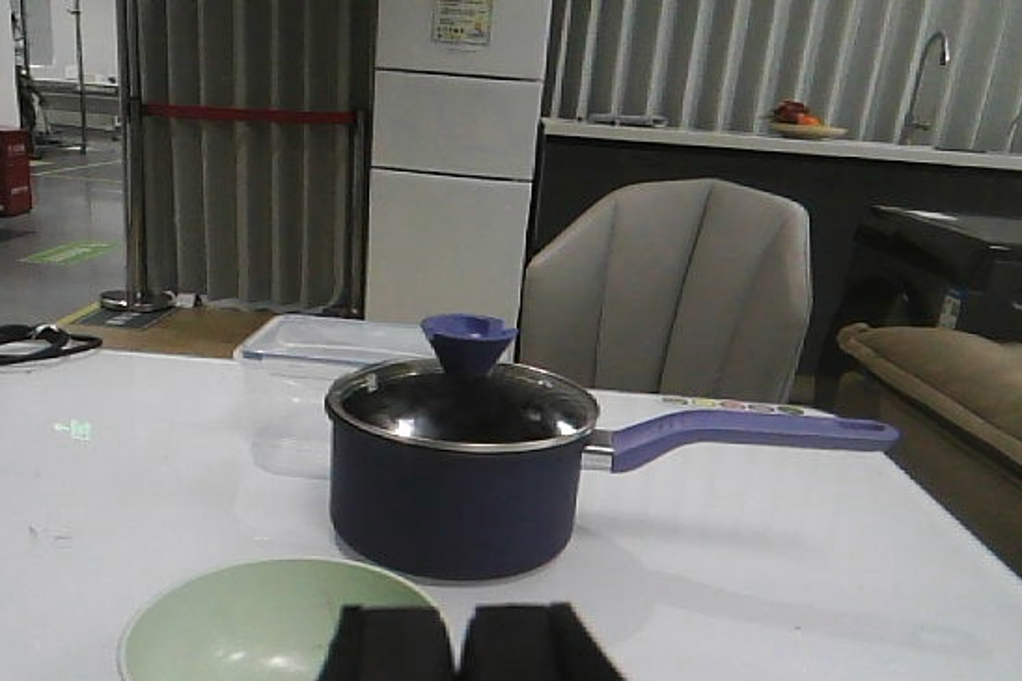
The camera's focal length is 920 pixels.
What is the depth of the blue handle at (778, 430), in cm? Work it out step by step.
Physical span ≈ 16.0 cm
Opposite edges: (612, 444), (880, 423)
Apparent span = √((880 − 612)² + (444 − 423)²) = 269 px
Depth = focal length × physical span / apparent span = 920 × 16.0 / 269 = 54.7 cm
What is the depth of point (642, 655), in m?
0.49
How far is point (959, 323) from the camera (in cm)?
180.1
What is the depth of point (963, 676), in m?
0.50
